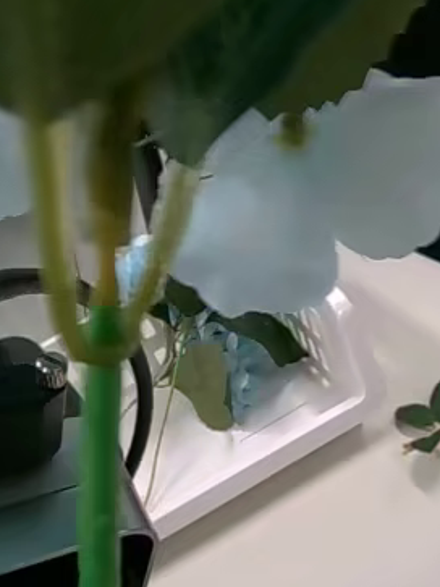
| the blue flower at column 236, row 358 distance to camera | 24.1 inches |
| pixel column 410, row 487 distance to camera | 18.7 inches |
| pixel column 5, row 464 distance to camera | 3.3 inches |
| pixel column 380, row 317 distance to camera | 27.0 inches |
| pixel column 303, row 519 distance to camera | 19.3 inches |
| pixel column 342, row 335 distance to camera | 20.6 inches |
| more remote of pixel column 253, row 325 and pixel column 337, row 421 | pixel column 253, row 325 |
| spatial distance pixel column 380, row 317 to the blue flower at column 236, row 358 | 7.0 inches |
